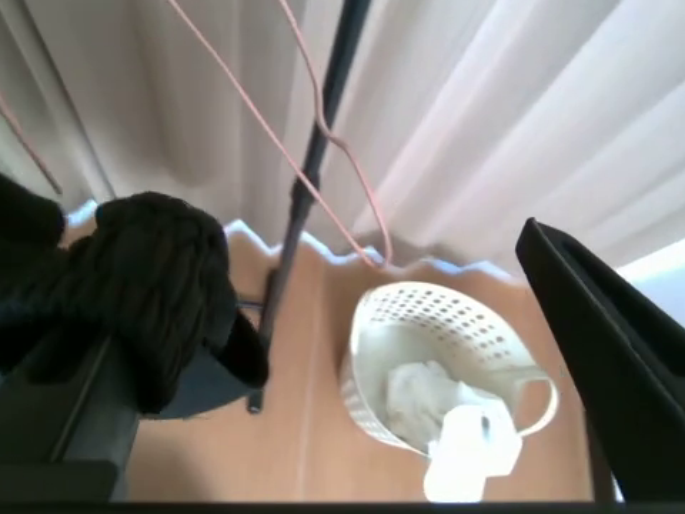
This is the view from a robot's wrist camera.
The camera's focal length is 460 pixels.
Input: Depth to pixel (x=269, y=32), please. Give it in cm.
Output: 71.8 cm
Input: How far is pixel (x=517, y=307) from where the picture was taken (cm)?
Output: 157.4 cm
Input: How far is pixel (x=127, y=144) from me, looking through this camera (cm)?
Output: 100.1 cm
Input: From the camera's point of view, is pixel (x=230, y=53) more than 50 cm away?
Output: yes
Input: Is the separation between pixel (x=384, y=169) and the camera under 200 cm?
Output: yes
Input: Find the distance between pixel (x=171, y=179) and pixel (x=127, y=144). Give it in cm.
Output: 15.1 cm
